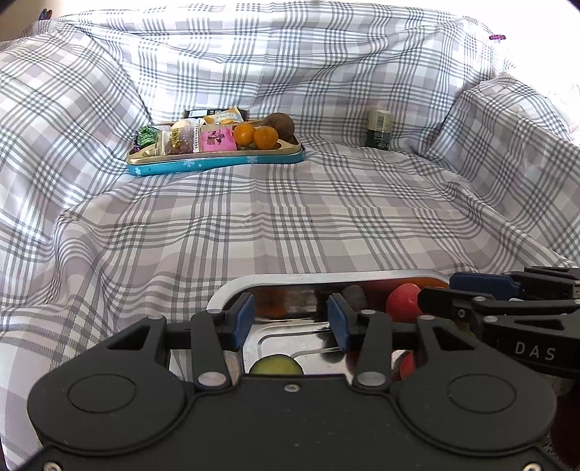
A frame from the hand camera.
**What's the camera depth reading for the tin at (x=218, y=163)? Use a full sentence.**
The tin at (x=218, y=163) appears at a camera distance of 399 millimeters.

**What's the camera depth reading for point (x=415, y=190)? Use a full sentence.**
Point (x=415, y=190) appears at a camera distance of 424 millimeters.

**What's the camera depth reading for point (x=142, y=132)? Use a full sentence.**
Point (x=142, y=132) appears at a camera distance of 433 millimeters.

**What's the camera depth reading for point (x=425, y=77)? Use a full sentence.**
Point (x=425, y=77) appears at a camera distance of 484 millimeters.

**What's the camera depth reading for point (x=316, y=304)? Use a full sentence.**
Point (x=316, y=304) appears at a camera distance of 230 millimeters.

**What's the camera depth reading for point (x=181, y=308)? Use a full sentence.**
Point (x=181, y=308) appears at a camera distance of 207 millimeters.

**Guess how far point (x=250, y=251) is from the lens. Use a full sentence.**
The camera is separated from point (x=250, y=251) by 270 millimeters.

